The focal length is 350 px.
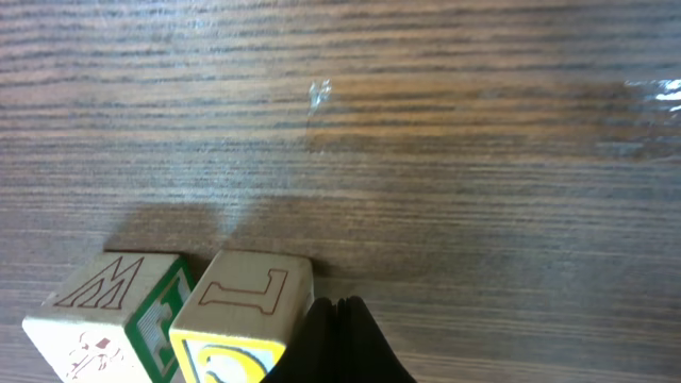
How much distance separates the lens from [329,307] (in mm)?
86

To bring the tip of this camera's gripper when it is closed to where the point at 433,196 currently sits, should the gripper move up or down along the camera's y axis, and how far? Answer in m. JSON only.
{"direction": "up", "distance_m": 0.033}

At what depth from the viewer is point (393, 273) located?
0.340 feet

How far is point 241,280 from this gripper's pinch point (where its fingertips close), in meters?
0.03

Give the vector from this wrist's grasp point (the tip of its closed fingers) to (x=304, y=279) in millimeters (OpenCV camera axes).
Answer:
(-10, -9, 3)

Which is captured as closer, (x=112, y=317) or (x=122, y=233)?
(x=112, y=317)

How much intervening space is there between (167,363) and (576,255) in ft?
0.39

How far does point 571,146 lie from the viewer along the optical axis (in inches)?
3.10

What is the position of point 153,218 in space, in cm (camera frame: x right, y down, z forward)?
(-5.7, 0.8, 10.5)

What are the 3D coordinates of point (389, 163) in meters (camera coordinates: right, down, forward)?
(0.012, -0.007, 0.086)

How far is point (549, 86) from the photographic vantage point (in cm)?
7.3

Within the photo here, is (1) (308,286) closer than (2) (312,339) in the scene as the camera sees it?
No

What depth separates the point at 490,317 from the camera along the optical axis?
0.353ft

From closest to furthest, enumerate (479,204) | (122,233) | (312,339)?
(312,339) < (479,204) < (122,233)

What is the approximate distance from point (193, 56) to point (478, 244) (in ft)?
0.28

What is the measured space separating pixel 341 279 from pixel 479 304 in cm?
4.3

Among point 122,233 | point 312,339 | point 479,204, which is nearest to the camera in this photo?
point 312,339

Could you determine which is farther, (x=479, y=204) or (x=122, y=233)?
(x=122, y=233)

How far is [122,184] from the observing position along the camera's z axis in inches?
3.94

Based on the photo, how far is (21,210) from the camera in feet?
0.36

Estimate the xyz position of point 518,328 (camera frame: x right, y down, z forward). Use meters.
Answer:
(0.056, 0.043, 0.108)

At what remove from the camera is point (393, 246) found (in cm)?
9.9

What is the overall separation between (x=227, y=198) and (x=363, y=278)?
0.05m

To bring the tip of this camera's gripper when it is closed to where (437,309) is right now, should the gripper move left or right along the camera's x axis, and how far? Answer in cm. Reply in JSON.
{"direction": "right", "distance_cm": 3.1}

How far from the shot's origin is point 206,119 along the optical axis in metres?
0.09

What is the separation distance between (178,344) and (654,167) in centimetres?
12.1
